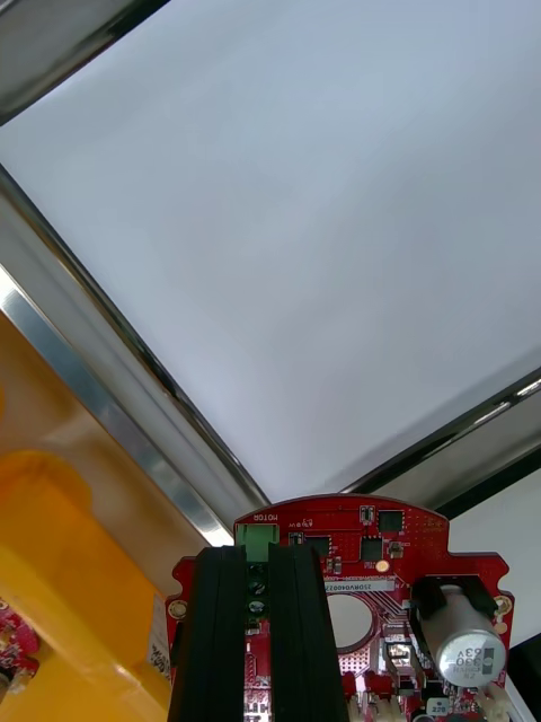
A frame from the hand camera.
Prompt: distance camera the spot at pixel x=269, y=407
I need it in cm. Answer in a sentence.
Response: From the viewpoint of this photo, the spot at pixel x=269, y=407 is 20.3 cm away.

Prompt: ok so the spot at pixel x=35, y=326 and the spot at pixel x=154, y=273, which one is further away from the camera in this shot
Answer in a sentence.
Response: Depth comparison of the spot at pixel x=35, y=326 and the spot at pixel x=154, y=273: the farther is the spot at pixel x=154, y=273.

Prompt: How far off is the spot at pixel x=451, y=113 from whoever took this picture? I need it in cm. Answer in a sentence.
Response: The spot at pixel x=451, y=113 sits 17.3 cm from the camera.

